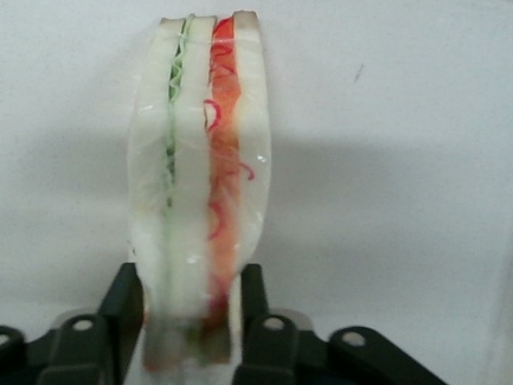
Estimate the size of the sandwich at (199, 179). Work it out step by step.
Physical size ~ 13.6 cm
Endpoints: (199, 15), (199, 360)
Size in pixels = 360 - 15 = 345 px
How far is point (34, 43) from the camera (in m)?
0.208
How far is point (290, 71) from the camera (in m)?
0.222
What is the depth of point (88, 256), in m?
0.225
